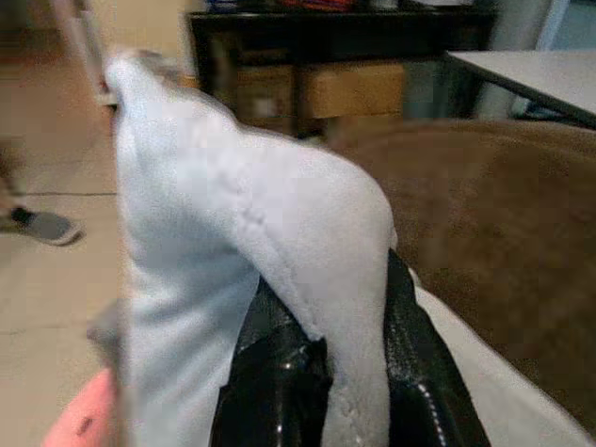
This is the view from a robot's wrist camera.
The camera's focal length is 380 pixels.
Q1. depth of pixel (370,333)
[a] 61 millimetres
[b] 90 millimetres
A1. [a] 61 millimetres

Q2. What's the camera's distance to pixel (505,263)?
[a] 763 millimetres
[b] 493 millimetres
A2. [b] 493 millimetres

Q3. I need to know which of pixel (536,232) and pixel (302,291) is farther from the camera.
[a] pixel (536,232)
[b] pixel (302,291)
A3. [a] pixel (536,232)

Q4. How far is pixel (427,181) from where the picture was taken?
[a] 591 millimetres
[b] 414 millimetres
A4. [a] 591 millimetres

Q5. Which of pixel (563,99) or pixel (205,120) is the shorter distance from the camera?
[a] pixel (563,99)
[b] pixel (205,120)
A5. [b] pixel (205,120)

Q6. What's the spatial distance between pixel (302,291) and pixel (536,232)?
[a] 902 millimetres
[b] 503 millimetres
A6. [b] 503 millimetres

